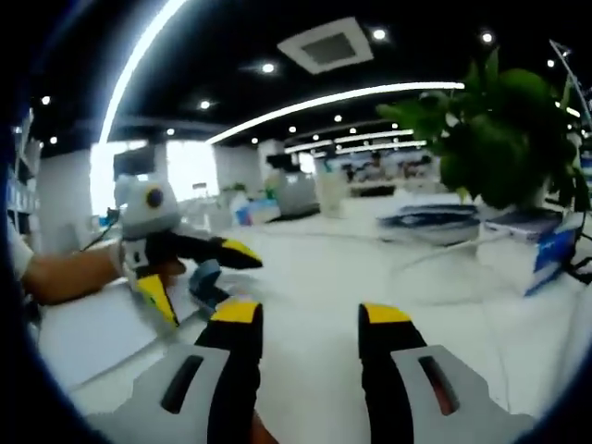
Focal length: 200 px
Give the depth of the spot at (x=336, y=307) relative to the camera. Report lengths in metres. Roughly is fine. 0.16 metres
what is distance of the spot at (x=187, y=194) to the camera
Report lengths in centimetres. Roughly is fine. 417 centimetres
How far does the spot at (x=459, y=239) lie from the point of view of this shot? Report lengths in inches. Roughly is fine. 9 inches
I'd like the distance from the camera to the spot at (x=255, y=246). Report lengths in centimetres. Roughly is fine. 37 centimetres
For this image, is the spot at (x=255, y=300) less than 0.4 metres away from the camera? Yes
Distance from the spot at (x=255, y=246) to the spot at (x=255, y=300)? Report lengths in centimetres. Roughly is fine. 19 centimetres
